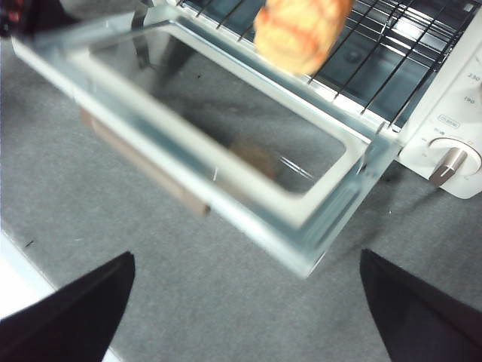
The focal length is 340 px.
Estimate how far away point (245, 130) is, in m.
0.360
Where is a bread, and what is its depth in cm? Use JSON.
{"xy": [300, 32], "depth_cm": 24.5}
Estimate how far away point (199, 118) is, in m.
0.371
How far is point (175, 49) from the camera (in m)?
0.406
